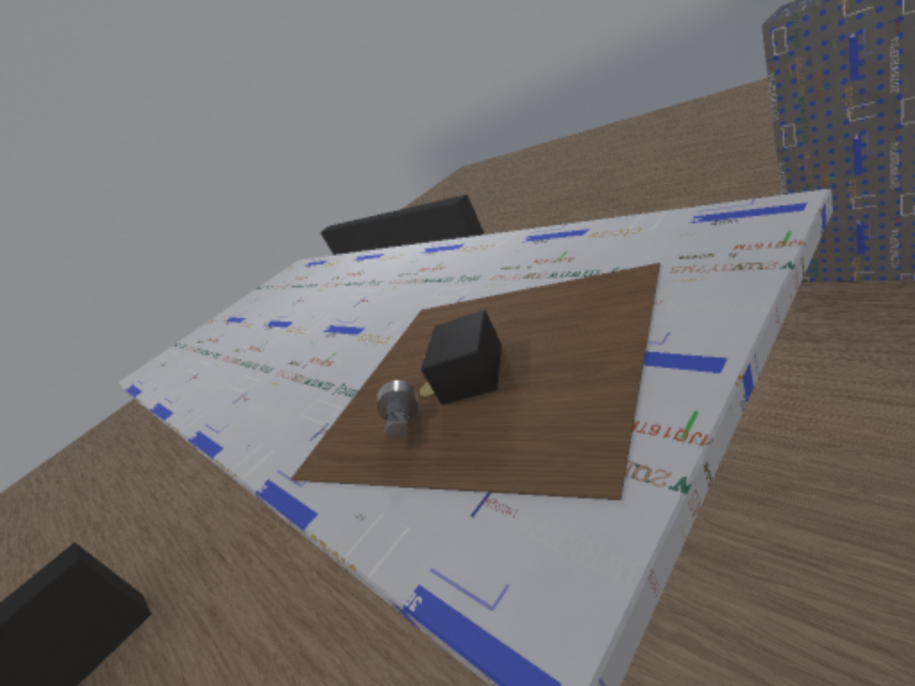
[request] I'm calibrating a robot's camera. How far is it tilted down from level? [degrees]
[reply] 27
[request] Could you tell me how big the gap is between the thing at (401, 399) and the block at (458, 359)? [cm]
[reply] 1.7
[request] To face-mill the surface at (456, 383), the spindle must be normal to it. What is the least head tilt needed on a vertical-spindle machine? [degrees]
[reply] 90
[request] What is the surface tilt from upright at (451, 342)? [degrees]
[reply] 90
